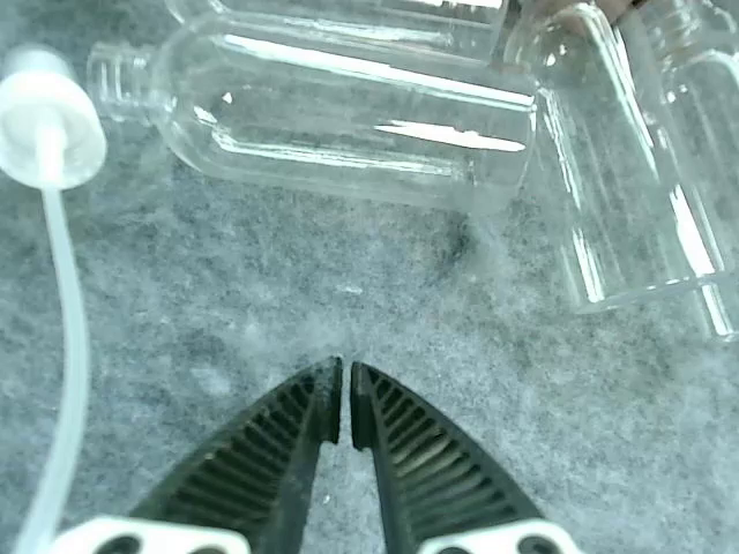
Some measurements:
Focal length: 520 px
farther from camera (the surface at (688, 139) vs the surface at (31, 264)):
the surface at (688, 139)
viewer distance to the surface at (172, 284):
0.143 m
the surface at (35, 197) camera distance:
0.141 m
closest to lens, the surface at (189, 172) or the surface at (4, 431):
the surface at (4, 431)
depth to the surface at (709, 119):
0.196 m
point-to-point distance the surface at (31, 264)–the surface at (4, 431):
0.042 m
